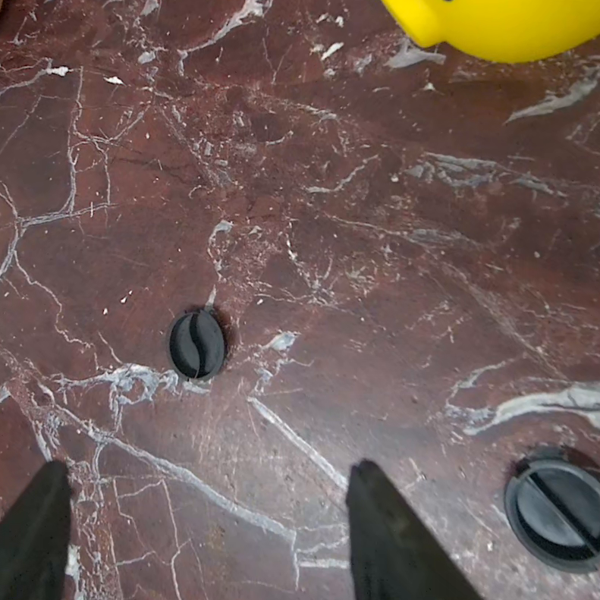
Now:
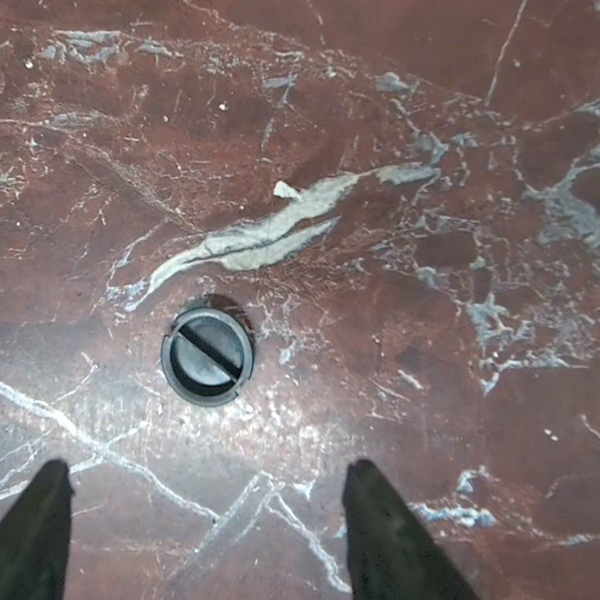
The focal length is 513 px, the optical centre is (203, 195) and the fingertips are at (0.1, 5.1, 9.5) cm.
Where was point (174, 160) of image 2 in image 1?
[542, 298]
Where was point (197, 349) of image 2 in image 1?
[548, 501]
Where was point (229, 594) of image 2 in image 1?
out of view
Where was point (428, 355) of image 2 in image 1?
out of view
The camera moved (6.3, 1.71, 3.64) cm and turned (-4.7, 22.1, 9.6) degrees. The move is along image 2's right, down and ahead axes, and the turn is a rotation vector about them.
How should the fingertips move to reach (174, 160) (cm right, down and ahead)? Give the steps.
Match in image 1: (542, 298)
Lens distortion: small
With the camera's turn undone = (542, 298) rotated by (4.7, -22.1, -9.6) degrees = (312, 209)
Disparity in x = 312 − 174 = 138 px
Pixels from centre = 312 − 203 = 109 px
Depth = (focal length × move right − pixels from centre × move ahead) ÷ disparity = (513 × 6.3 − 109 × 3.64) ÷ 138 = (3231.9 − 396.76) ÷ 138 = 2835.14 ÷ 138 = 20.5 cm
Right of the camera = (x − centre x) × depth ÷ focal length = (174 − 203) × 20.5 ÷ 513 = -1.2 cm
Down from the camera = (y − centre y) × depth ÷ focal length = (160 − 195) × 20.5 ÷ 513 = -1.4 cm
From the fingertips = (right, down, depth) − fingertips = (-1.2, -1.4, 20.5) − (0.1, 5.1, 9.5) = (-1.3, -6.5, 11.0) cm
Between the fingers? no
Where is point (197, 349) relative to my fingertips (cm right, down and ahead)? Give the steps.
Match in image 1: (548, 501)
Lens distortion: small
With the camera's turn undone = (548, 501) rotated by (4.7, -22.1, -9.6) degrees = (336, 369)
Disparity in x = 336 − 197 = 139 px
Pixels from centre = 336 − 203 = 133 px
Depth = (focal length × move right − pixels from centre × move ahead) ÷ disparity = (513 × 6.3 − 133 × 3.64) ÷ 139 = (3231.9 − 484.12) ÷ 139 = 2747.78 ÷ 139 = 19.8 cm
Right of the camera ≈ -0.2 cm
Down from the camera ≈ 5.5 cm
From the fingertips = (right, down, depth) − fingertips = (-0.2, 5.5, 19.8) − (0.1, 5.1, 9.5) = (-0.3, 0.4, 10.3) cm
Between the fingers? no
